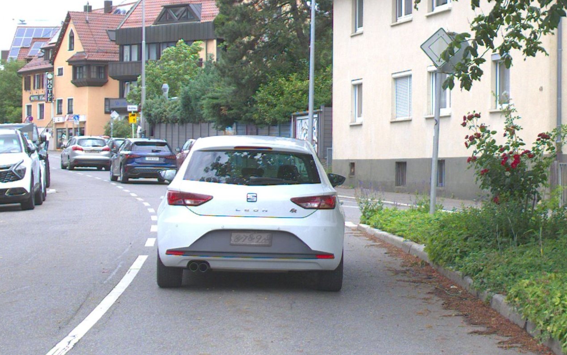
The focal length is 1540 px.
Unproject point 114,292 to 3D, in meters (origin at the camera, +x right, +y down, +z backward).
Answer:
(-1.54, 1.04, -14.15)

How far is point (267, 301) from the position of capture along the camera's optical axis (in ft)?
43.8

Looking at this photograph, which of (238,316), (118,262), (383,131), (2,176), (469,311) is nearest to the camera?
(238,316)

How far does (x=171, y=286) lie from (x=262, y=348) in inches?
140

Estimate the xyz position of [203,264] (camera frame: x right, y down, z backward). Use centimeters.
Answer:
(-69, 75, -1335)

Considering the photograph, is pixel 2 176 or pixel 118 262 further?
pixel 2 176

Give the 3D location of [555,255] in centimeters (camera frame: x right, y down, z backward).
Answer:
(240, 68, -1355)

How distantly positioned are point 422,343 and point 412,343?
3.9 inches

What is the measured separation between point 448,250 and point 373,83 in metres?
31.9

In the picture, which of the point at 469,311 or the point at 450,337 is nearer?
the point at 450,337

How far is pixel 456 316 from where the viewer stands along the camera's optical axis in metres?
12.7

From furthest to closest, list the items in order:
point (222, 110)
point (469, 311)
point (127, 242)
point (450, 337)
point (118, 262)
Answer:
1. point (222, 110)
2. point (127, 242)
3. point (118, 262)
4. point (469, 311)
5. point (450, 337)

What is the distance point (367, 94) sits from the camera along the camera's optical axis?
49.4 meters

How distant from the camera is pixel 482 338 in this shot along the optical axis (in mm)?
11231

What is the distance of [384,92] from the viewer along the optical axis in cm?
4738

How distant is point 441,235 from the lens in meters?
19.8

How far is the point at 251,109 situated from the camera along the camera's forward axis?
59.4 meters

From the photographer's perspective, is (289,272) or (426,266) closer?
(289,272)

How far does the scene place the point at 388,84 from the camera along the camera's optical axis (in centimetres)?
4698

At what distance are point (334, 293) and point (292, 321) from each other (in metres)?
2.20

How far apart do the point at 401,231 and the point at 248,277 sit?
7884 millimetres

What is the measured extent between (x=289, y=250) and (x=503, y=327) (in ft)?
7.16

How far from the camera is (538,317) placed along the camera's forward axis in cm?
1134
